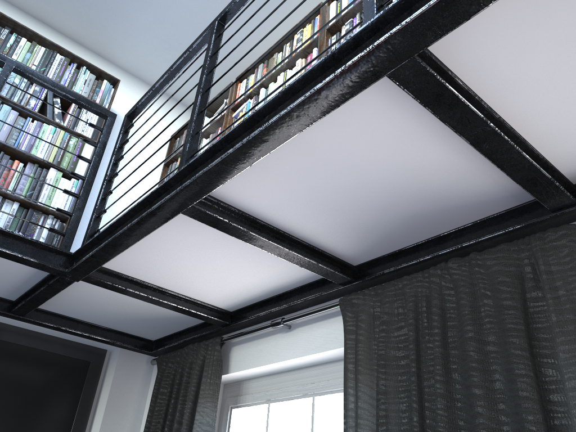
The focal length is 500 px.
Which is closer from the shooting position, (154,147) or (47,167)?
(47,167)

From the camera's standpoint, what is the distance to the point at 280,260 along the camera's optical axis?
2095 mm

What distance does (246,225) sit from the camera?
1.80 meters

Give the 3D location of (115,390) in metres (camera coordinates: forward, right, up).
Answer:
(3.05, -1.06, -1.19)

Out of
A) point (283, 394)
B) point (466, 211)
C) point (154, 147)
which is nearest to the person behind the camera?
point (466, 211)

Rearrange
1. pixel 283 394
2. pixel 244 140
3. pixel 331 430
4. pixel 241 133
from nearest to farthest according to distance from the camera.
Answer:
pixel 244 140
pixel 241 133
pixel 331 430
pixel 283 394

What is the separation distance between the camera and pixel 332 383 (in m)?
2.18

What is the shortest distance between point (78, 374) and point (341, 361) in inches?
69.9

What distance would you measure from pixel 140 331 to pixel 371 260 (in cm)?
175

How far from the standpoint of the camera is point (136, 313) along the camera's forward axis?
2.81 metres

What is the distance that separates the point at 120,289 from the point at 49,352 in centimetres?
105

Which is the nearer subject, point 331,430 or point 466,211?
point 466,211

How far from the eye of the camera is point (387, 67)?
1077mm

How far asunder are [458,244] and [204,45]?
4.43 ft

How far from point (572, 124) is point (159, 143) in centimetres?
322

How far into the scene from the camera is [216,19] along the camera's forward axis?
2089 mm

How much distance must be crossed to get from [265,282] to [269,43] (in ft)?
6.74

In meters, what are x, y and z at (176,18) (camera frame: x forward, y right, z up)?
(3.56, -0.79, 1.26)

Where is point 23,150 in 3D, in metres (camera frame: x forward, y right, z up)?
(2.95, -1.56, 0.27)

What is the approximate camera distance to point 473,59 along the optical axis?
1140 millimetres

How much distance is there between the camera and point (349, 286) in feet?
6.83

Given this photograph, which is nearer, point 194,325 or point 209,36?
point 209,36

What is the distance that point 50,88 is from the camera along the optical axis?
8.18 ft
